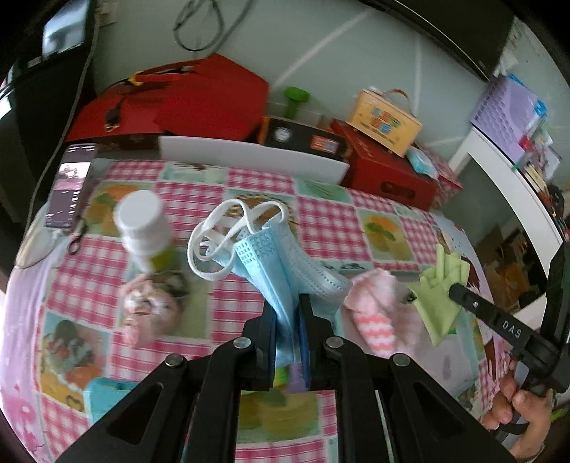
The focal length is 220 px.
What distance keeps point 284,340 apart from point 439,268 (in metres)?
0.198

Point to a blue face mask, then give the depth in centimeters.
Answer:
[281,263], 11.4 centimeters

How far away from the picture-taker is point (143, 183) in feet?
1.006

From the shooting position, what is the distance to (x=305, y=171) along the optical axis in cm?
44.9

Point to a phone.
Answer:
(70, 185)

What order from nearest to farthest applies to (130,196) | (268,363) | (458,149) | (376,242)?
(268,363)
(130,196)
(376,242)
(458,149)

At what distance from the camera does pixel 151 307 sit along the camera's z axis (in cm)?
19.6

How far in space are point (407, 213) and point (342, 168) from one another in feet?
0.636

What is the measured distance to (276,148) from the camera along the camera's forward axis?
406mm

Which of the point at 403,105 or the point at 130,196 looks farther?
the point at 403,105

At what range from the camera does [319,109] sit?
0.607 metres

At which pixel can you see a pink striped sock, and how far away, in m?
(374, 313), 0.236 m

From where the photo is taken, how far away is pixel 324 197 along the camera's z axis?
40.0 cm

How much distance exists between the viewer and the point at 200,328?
0.728ft

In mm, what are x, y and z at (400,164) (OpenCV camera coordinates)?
(343, -236, 547)

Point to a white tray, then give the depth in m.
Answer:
[249, 156], 0.410 m

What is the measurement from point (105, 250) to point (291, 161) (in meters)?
0.376

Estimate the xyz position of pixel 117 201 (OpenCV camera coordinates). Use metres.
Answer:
(-0.270, -0.072, 0.275)

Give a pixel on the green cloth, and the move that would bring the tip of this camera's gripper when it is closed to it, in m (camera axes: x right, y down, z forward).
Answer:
(440, 295), offset (0.165, 0.019, 0.053)

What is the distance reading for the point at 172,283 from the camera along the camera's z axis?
0.243 metres

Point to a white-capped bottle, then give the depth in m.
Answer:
(146, 232), 0.173 m

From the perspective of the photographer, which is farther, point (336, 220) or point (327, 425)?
point (336, 220)

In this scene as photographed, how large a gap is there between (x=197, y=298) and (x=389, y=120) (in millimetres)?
640
